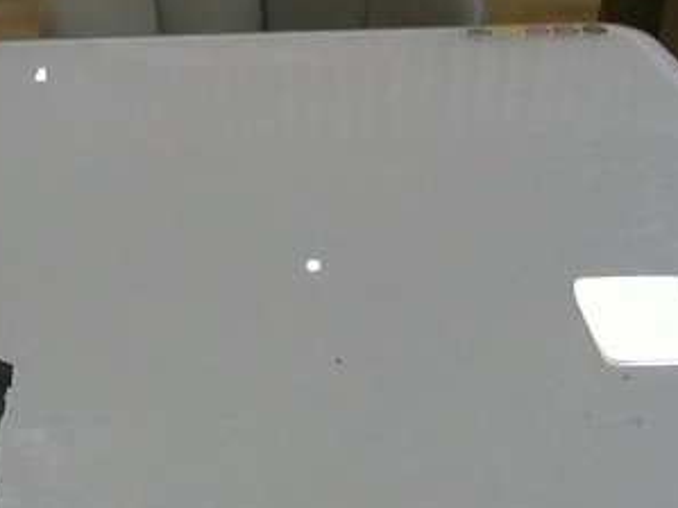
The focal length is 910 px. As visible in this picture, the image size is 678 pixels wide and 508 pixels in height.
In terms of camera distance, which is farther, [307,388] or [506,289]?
[506,289]

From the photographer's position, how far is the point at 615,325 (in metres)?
0.53

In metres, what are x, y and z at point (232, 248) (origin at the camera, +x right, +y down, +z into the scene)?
(-0.069, -0.004, 0.577)

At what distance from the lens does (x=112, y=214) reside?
607 mm

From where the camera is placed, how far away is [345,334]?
20.11 inches

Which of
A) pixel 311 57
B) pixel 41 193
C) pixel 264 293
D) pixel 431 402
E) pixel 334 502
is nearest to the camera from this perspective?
pixel 334 502

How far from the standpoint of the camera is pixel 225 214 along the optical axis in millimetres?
611

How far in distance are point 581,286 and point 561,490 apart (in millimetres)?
161

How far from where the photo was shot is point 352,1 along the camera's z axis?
999 millimetres

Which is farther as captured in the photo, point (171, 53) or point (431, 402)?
point (171, 53)

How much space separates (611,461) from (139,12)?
72.1 cm

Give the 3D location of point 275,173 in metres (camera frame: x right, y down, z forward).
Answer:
(-0.047, -0.059, 0.657)

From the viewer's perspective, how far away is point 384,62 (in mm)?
835

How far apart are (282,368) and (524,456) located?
0.13 m

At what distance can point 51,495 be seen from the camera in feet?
1.34

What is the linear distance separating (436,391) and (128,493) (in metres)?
0.16

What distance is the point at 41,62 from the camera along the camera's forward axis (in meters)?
0.83

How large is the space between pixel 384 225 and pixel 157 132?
0.22m

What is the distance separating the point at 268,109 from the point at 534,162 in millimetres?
218

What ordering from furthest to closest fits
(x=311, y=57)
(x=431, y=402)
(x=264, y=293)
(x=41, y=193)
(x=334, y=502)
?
(x=311, y=57), (x=41, y=193), (x=264, y=293), (x=431, y=402), (x=334, y=502)

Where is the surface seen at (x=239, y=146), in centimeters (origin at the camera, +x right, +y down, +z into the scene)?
(-7.8, -8.4, 69.3)

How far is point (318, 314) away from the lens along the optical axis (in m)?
0.53

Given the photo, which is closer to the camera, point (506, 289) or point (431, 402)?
point (431, 402)
